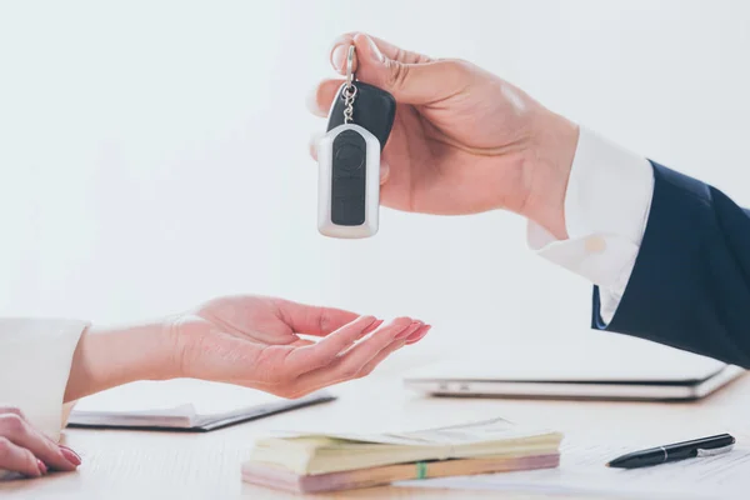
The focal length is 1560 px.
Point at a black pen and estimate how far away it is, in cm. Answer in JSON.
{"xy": [674, 451], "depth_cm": 99.8}
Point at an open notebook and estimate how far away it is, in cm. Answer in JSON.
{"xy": [180, 406], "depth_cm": 121.4}
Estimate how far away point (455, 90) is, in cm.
123.0
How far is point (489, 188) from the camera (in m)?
1.313
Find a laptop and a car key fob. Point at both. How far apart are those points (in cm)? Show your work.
Laptop: pixel (574, 371), depth ≈ 140.8 cm
Car key fob: pixel (353, 159), depth ≈ 109.5 cm
Gap across the image ≈ 26.1 cm
Depth gap = 140.8 - 109.5 = 31.3 cm
Distance = √(gap across the image² + depth gap²) = √(26.1² + 31.3²) = 40.8 cm
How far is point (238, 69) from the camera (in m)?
1.939
